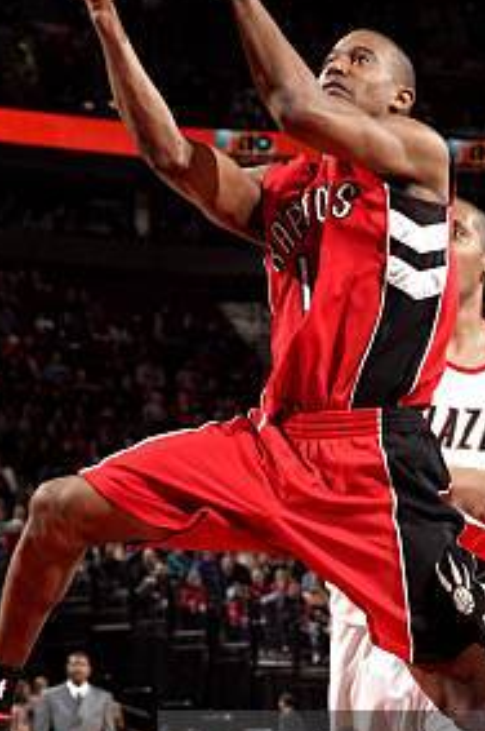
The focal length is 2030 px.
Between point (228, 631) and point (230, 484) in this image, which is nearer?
point (230, 484)

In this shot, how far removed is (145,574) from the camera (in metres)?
18.5

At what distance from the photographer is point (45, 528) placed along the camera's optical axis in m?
4.16

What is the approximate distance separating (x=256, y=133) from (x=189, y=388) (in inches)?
144

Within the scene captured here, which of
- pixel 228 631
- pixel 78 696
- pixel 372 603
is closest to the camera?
pixel 372 603

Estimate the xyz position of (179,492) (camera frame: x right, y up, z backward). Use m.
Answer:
(-0.13, -0.26, -4.14)

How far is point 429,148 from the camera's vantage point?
443 centimetres

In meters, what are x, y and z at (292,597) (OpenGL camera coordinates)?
(0.46, -2.14, -18.65)

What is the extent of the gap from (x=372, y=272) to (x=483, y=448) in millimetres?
1233

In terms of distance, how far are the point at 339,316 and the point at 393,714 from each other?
5.09 feet

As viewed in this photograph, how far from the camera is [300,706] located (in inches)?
673

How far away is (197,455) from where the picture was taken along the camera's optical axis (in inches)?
165

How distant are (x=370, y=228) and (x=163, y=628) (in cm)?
1357

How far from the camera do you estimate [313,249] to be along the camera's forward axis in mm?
4461

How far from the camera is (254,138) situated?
2713 centimetres

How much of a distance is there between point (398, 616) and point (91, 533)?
648mm

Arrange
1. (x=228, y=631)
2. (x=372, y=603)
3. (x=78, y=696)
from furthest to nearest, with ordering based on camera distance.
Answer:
(x=228, y=631) > (x=78, y=696) > (x=372, y=603)

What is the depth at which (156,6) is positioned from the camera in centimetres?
2945

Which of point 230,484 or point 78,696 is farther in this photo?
point 78,696

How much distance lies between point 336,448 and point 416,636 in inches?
17.2

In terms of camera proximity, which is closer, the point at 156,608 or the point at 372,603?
the point at 372,603

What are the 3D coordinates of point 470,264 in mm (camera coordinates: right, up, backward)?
(628, 276, -5614)

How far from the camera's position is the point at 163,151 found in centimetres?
453
